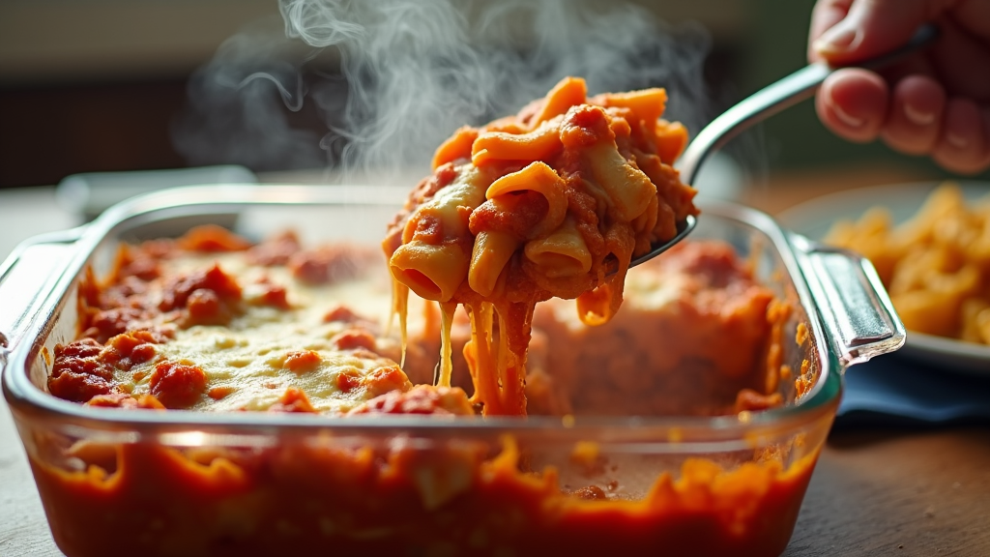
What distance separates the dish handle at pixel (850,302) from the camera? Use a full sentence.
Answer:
The z-distance from the camera to the dish handle at pixel (850,302) is 332 millimetres.
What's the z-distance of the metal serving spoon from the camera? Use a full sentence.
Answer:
The camera sees the metal serving spoon at a depth of 388 millimetres.
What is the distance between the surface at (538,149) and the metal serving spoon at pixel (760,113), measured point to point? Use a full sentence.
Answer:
The distance separating the surface at (538,149) and the metal serving spoon at pixel (760,113) is roughly 94 millimetres.
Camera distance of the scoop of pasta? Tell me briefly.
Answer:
The scoop of pasta sits 311 millimetres from the camera.
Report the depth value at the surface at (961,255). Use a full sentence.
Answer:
From where the picture was taken, the surface at (961,255) is about 424 millimetres away.
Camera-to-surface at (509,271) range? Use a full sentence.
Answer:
The camera's distance to the surface at (509,271) comes out to 312 millimetres.
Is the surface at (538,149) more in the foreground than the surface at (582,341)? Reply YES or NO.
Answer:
YES.
